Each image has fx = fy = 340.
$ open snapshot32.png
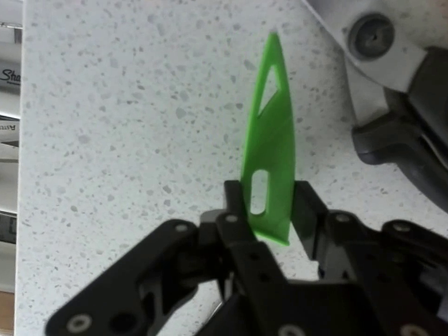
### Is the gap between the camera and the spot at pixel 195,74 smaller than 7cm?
no

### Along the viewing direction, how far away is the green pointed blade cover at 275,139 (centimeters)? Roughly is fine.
16cm

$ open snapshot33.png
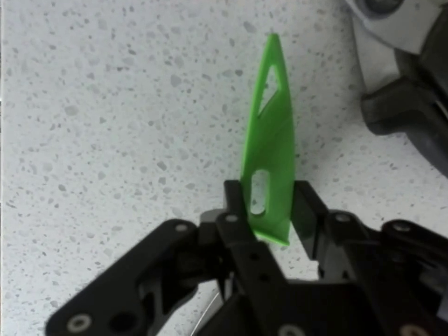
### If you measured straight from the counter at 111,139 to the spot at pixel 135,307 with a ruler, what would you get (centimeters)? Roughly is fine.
10cm

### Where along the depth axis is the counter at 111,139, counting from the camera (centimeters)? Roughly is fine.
16cm

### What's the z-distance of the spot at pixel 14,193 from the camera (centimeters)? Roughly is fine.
17cm

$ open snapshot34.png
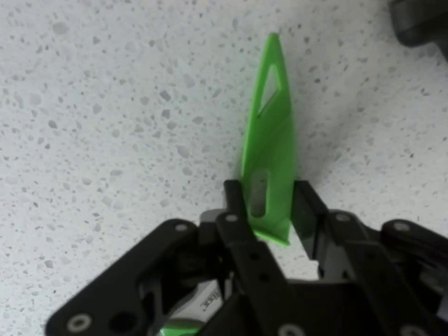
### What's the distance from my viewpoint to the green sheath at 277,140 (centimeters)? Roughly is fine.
16cm

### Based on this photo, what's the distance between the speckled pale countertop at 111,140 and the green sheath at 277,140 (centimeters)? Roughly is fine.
8cm

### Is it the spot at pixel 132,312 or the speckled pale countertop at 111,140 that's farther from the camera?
the speckled pale countertop at 111,140

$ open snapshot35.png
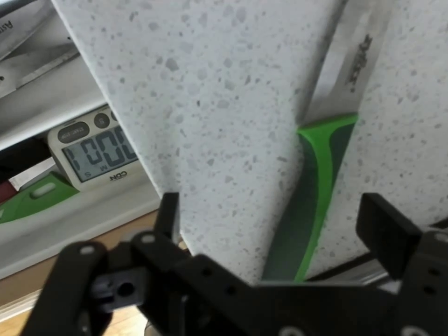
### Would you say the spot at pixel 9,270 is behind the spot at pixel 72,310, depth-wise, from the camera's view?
yes

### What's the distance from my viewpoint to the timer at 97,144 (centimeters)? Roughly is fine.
29cm

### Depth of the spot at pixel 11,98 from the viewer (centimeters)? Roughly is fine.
27cm

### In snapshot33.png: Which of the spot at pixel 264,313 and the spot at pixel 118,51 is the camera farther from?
the spot at pixel 118,51

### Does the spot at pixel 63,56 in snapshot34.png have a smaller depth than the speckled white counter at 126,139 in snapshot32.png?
yes

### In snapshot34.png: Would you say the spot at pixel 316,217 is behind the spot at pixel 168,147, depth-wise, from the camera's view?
no

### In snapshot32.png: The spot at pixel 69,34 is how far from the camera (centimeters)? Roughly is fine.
15cm

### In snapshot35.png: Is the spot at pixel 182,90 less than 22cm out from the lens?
yes

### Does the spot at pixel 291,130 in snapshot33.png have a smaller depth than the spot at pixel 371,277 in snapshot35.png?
yes

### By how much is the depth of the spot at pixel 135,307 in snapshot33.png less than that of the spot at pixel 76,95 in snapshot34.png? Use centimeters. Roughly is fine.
6cm

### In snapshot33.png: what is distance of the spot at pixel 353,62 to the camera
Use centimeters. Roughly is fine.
16cm

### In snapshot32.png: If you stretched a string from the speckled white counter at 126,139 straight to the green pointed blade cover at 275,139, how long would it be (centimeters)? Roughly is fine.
7cm

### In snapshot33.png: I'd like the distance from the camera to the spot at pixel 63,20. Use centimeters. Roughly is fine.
14cm

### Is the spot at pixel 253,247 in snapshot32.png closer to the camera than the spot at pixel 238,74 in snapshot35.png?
yes

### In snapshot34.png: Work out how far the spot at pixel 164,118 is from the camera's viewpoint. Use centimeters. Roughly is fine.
16cm

